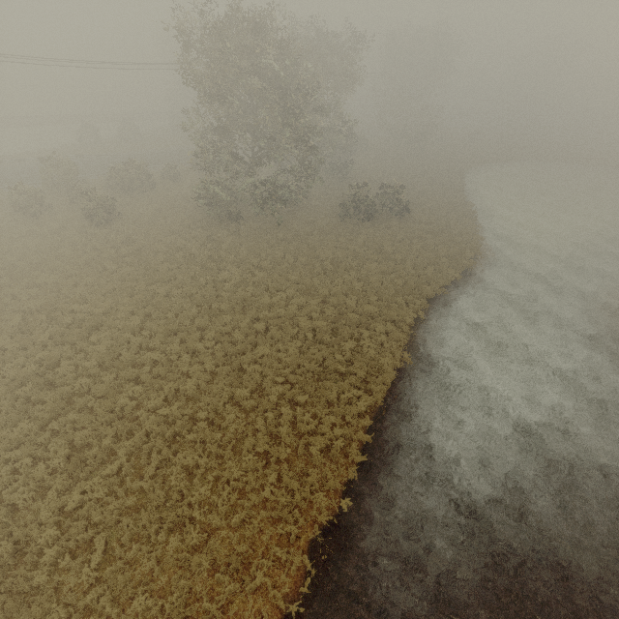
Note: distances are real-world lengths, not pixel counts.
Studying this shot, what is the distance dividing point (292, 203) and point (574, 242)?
28011mm

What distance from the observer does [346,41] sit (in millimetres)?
29391

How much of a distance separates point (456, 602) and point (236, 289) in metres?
17.8

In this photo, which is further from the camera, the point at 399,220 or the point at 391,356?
the point at 399,220

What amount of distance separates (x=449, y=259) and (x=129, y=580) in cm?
2611

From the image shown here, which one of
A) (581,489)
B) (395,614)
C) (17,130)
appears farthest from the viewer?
(17,130)

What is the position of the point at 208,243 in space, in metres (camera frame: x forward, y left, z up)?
(24.22, 7.91, 5.18)

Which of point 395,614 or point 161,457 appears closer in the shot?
point 395,614

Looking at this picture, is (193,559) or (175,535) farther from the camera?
(175,535)

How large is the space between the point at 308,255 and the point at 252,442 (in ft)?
50.5

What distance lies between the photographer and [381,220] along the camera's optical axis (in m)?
30.5

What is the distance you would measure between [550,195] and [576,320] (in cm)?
3205

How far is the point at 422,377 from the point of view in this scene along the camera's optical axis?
15992mm

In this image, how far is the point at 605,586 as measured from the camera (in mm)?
9797

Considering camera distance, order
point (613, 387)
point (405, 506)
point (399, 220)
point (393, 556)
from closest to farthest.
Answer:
point (393, 556)
point (405, 506)
point (613, 387)
point (399, 220)

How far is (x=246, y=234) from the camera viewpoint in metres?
26.7

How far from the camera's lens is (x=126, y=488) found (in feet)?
36.4

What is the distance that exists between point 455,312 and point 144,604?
20130mm
